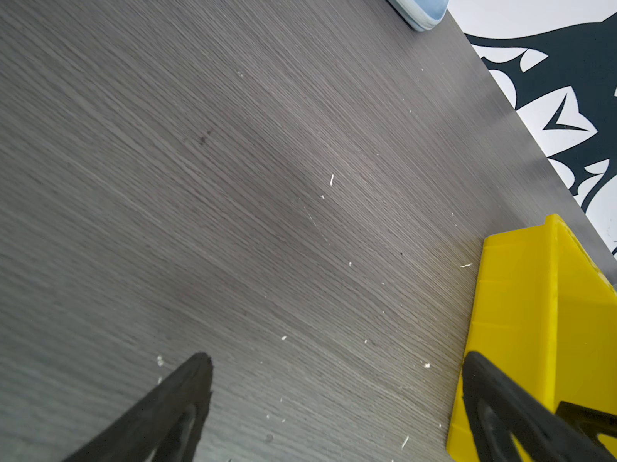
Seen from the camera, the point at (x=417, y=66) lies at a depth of 0.31 m.
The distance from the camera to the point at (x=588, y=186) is 0.49 m.
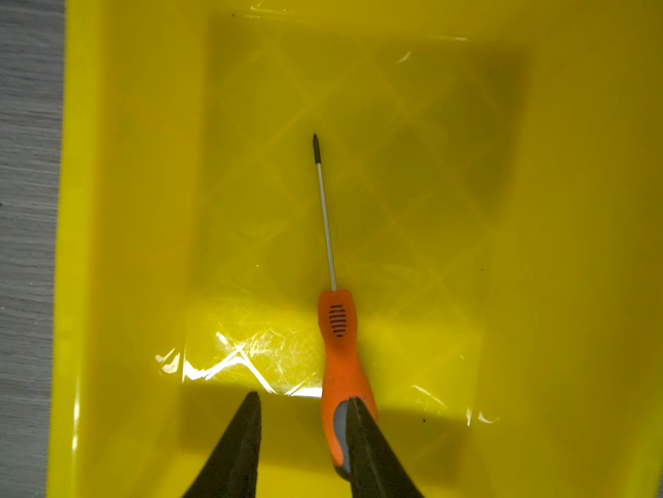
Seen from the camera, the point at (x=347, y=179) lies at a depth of 0.14 m.
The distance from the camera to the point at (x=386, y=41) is 0.13 m.
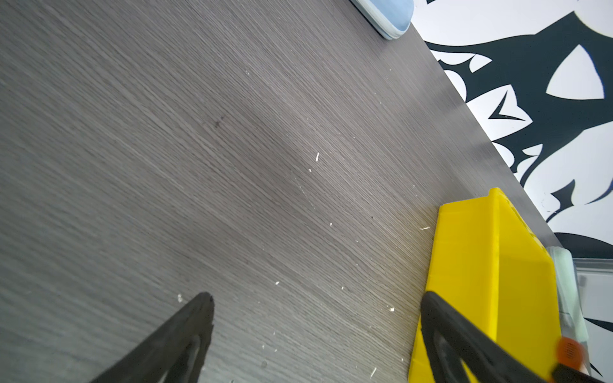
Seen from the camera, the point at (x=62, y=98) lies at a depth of 0.13 m.
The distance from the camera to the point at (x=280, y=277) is 0.18 m.
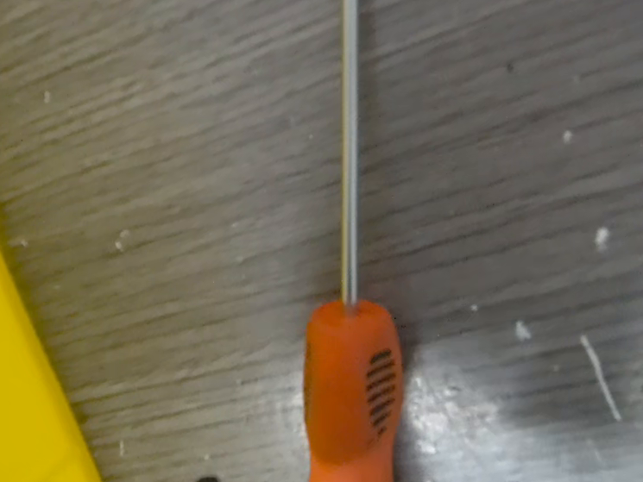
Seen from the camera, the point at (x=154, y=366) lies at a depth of 0.13 m.
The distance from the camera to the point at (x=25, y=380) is 0.13 m.
